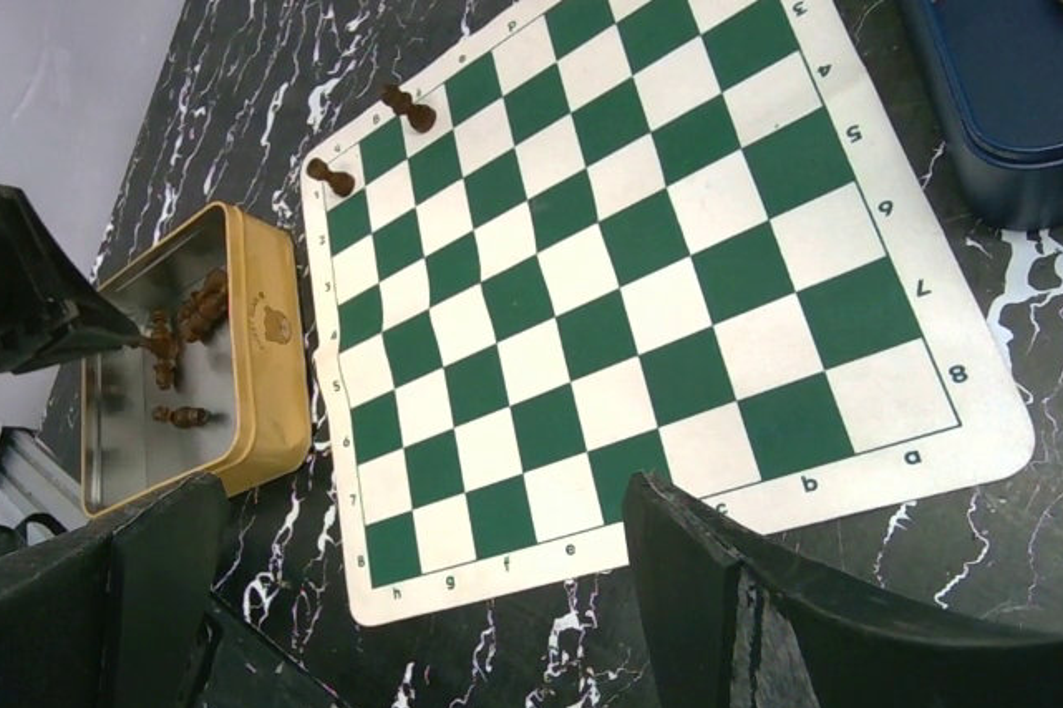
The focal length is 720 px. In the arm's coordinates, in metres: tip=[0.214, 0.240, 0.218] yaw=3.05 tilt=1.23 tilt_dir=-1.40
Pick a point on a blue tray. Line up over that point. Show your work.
Blue tray: pixel (1048, 125)
Where the gripper would land: (722, 545)
Offset right in the image ≈ 0.137 m
Offset up in the image ≈ 0.145 m
Image right, in the arm's axes = (cos(yaw), sin(yaw)) = (cos(3.05), sin(3.05)) = (-0.996, 0.091)
Image up, in the arm's axes = (-sin(yaw), cos(yaw)) = (-0.091, -0.996)
Move = offset right * image right + offset up * image up = 0.137 * (-0.996, 0.091) + 0.145 * (-0.091, -0.996) = (-0.150, -0.132) m
Goal = tip + move = (0.214, 0.240) + (-0.150, -0.132) = (0.064, 0.108) m
Length of the move = sqrt((-0.150)^2 + (-0.132)^2) = 0.200 m
Lined up already (within 0.02 m)? 0.200 >= 0.02, so no
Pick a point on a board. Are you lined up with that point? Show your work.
Board: pixel (639, 281)
Where the gripper would land: (722, 545)
Offset right in the image ≈ -0.024 m
Offset up in the image ≈ 0.128 m
Image right, in the arm's axes = (cos(yaw), sin(yaw)) = (cos(3.05), sin(3.05)) = (-0.996, 0.091)
Image up, in the arm's axes = (-sin(yaw), cos(yaw)) = (-0.091, -0.996)
Move = offset right * image right + offset up * image up = -0.024 * (-0.996, 0.091) + 0.128 * (-0.091, -0.996) = (0.012, -0.130) m
Goal = tip + move = (0.214, 0.240) + (0.012, -0.130) = (0.226, 0.110) m
Length of the move = sqrt(0.012^2 + (-0.130)^2) = 0.131 m
Lined up (within 0.02 m)? 0.131 >= 0.02, so no
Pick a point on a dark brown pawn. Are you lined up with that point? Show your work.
Dark brown pawn: pixel (395, 98)
Where the gripper would land: (722, 545)
Offset right in the image ≈ -0.150 m
Offset up in the image ≈ 0.271 m
Image right, in the arm's axes = (cos(yaw), sin(yaw)) = (cos(3.05), sin(3.05)) = (-0.996, 0.091)
Image up, in the arm's axes = (-sin(yaw), cos(yaw)) = (-0.091, -0.996)
Move = offset right * image right + offset up * image up = -0.150 * (-0.996, 0.091) + 0.271 * (-0.091, -0.996) = (0.125, -0.284) m
Goal = tip + move = (0.214, 0.240) + (0.125, -0.284) = (0.339, -0.044) m
Length of the move = sqrt(0.125^2 + (-0.284)^2) = 0.310 m
Lined up (within 0.02 m)? 0.310 >= 0.02, so no
